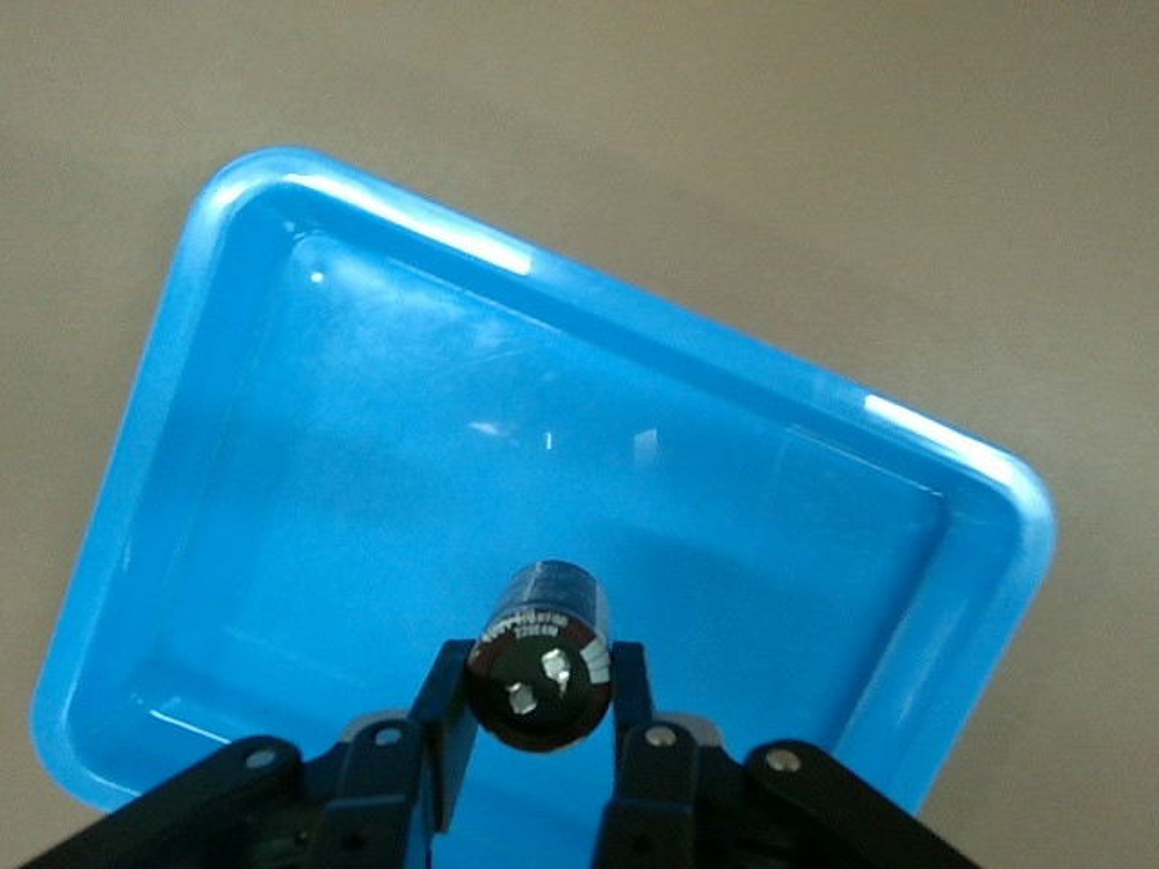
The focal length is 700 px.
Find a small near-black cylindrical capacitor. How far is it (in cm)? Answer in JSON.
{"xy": [540, 659], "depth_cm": 14.1}
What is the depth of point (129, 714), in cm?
28.8
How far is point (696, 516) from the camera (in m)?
0.287
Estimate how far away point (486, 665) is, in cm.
14.3
